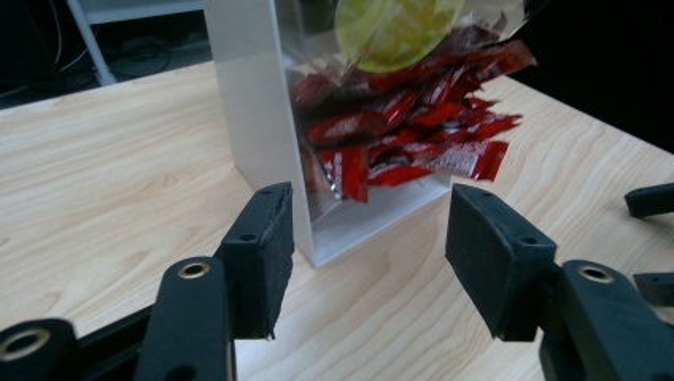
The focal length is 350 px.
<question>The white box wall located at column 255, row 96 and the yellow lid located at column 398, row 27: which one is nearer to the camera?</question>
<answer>The nearer one is the yellow lid.</answer>
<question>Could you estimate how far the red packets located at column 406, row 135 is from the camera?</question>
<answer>The camera is 17.7 cm from the red packets located at column 406, row 135.</answer>
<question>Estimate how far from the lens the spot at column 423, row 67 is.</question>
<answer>Maybe 15.9 cm.</answer>
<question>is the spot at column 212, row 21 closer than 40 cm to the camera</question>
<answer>yes</answer>
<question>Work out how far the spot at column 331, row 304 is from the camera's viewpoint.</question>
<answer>21.3 cm or so.</answer>
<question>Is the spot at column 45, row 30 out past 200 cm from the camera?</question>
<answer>no</answer>
